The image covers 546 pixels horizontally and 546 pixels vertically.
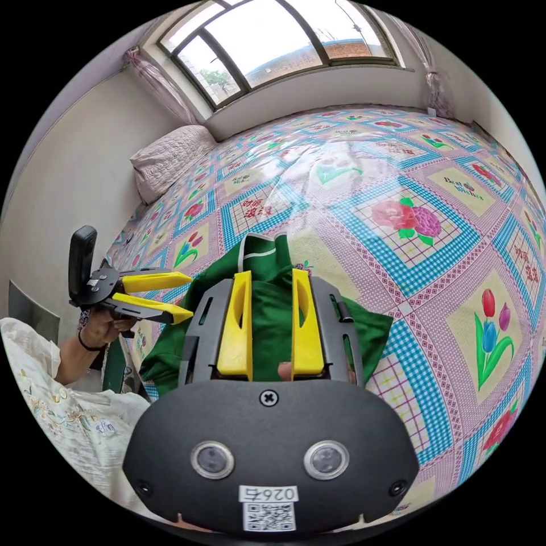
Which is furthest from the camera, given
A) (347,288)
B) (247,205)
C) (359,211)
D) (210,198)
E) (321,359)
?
(210,198)

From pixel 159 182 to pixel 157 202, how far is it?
228 millimetres

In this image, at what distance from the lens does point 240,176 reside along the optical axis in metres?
0.61

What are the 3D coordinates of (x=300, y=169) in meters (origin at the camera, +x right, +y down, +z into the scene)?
(0.087, -0.334, 0.441)

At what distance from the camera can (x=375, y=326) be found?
0.552 ft

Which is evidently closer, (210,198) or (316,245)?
(316,245)

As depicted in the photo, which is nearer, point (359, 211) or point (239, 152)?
point (359, 211)

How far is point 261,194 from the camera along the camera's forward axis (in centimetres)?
45.1

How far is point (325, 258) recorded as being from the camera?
0.26 meters

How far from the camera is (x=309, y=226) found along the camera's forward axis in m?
0.31

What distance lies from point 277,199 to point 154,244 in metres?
0.69

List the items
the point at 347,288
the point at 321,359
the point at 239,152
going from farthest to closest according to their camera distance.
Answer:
the point at 239,152 → the point at 347,288 → the point at 321,359

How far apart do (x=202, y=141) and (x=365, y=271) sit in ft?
7.35

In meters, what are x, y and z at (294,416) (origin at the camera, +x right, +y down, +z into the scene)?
(0.007, 0.045, 0.039)

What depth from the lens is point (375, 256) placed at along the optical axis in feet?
0.74

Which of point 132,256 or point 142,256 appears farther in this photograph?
point 132,256

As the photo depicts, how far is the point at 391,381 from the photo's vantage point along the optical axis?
0.456 feet

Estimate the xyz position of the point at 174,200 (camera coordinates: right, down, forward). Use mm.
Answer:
(-716, -544, 966)

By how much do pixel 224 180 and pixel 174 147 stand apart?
4.686 ft

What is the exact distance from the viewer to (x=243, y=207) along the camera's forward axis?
1.505ft

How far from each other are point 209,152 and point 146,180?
0.79 m

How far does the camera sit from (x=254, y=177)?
54.2 centimetres

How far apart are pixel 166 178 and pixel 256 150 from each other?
126.3 cm
